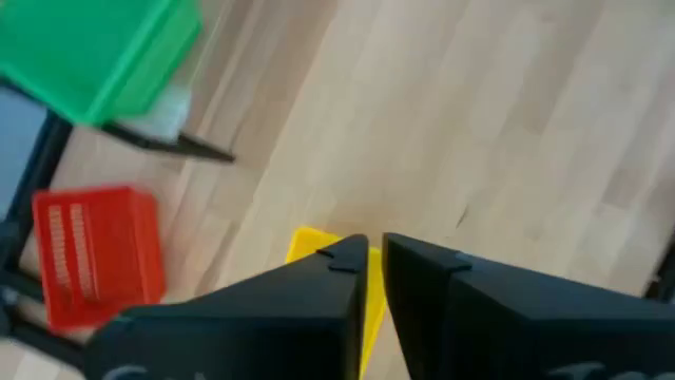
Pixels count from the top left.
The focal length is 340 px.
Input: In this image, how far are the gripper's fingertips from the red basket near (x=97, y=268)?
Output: 43.4 cm.
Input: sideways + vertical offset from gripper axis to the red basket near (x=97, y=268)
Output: Left by 30.6 cm, down by 17.0 cm.
